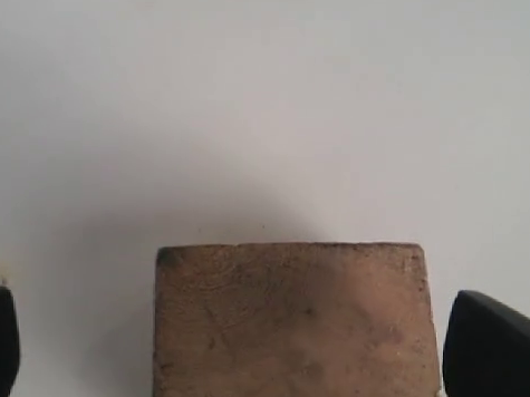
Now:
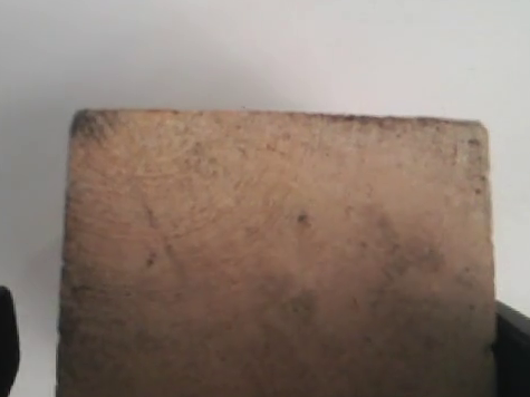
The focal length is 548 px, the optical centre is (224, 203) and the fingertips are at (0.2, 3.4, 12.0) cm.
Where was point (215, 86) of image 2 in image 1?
[240, 203]
